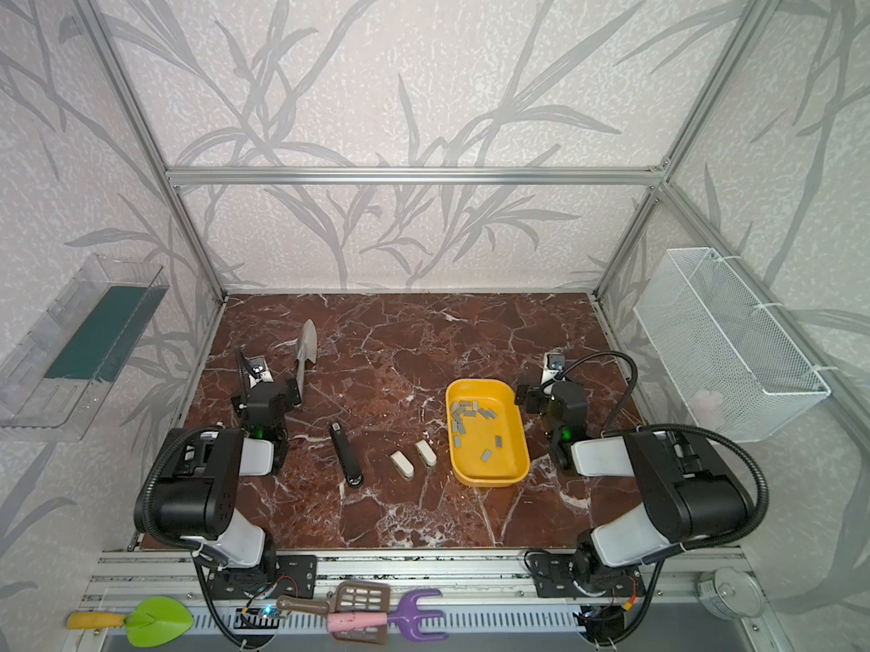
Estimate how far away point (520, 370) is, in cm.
106.5
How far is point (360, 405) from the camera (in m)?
0.998
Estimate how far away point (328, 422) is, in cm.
95.5
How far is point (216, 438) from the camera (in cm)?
51.0
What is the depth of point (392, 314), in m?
1.186
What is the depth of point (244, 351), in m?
1.097
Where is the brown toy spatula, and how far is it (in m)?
(350, 596), 0.739 m
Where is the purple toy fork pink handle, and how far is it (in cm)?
(409, 614), 69.9 cm
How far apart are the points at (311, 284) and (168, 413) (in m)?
0.533
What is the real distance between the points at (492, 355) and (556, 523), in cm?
42.8
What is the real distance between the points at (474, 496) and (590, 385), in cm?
43.8
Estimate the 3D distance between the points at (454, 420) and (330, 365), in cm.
35.5
